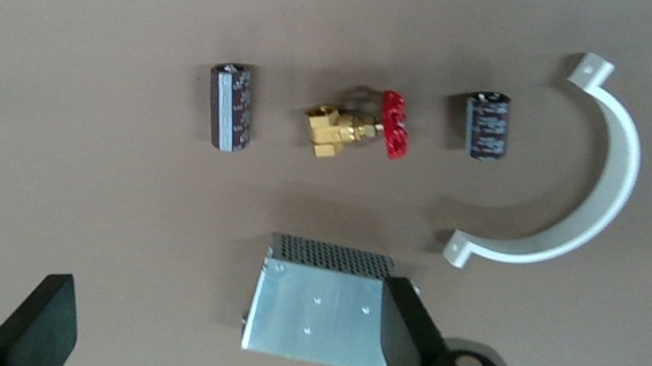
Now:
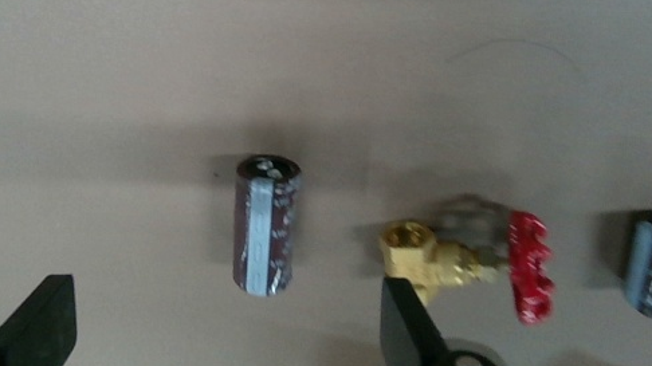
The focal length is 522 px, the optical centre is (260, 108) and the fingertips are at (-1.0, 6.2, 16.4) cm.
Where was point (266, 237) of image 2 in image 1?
[229, 110]
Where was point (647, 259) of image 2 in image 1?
[471, 120]
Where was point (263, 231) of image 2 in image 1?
[227, 106]
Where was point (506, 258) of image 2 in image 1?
[380, 120]
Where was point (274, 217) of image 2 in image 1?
[234, 97]
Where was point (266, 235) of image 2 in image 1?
[229, 108]
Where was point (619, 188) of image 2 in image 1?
[455, 78]
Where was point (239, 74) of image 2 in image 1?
[209, 12]
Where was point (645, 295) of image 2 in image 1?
[473, 144]
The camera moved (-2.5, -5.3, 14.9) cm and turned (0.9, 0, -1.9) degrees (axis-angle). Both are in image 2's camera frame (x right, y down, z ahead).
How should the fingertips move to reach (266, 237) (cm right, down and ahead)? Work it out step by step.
Same point in image 1: (229, 110)
Lens distortion: small
Corrected for the turn = (229, 110) rotated by (-0.9, 0, 1.9) degrees = (229, 117)
Disparity in y = 117 − 237 = -120 px
Pixels from centre = 117 − 108 = 9 px
Depth = (focal length × move down − pixels from centre × move ahead) ÷ disparity = (522 × (-5.3) − 9 × 14.9) ÷ (-120) = (-2766.6 − 134.1) ÷ (-120) = -2900.7 ÷ (-120) = 24.2 cm
Right of the camera = (x − centre x) × depth ÷ focal length = (266 − 260) × 24.2 ÷ 522 = 0.3 cm
Down from the camera = (y − centre y) × depth ÷ focal length = (237 − 108) × 24.2 ÷ 522 = 6.0 cm
From the fingertips = (right, down, depth) − fingertips = (0.3, 6.0, 24.2) − (-1.0, 6.2, 16.4) = (1.3, -0.2, 7.8) cm
Is that point where the fingertips would close? no
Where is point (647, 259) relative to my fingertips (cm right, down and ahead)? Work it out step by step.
Same point in image 1: (471, 120)
Lens distortion: small
Corrected for the turn = (471, 120) rotated by (-0.9, 0, 1.9) degrees = (470, 135)
Disparity in x = 470 − 647 = -177 px
Pixels from centre = 470 − 260 = 210 px
Depth = (focal length × move right − pixels from centre × move ahead) ÷ disparity = (522 × (-2.5) − 210 × 14.9) ÷ (-177) = (-1305 − 3129) ÷ (-177) = -4434 ÷ (-177) = 25.1 cm
Right of the camera ≈ 18.9 cm
Down from the camera ≈ 7.3 cm
From the fingertips = (right, down, depth) − fingertips = (18.9, 7.3, 25.1) − (-1.0, 6.2, 16.4) = (19.9, 1.1, 8.7) cm
Is that point where the fingertips would close? no
